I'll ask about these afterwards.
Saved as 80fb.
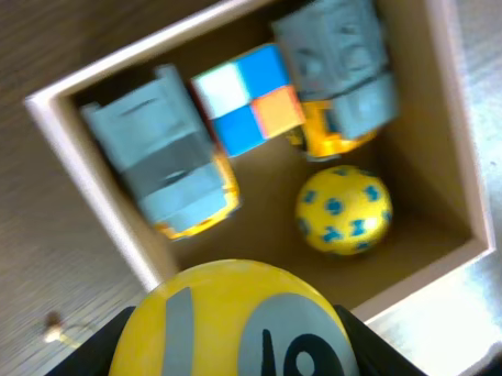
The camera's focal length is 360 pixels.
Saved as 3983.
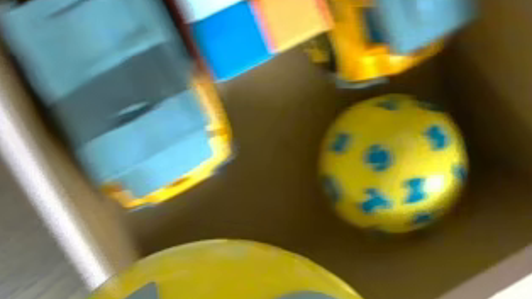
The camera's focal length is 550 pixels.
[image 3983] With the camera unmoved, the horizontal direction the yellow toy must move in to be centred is left.
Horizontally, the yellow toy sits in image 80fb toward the right.
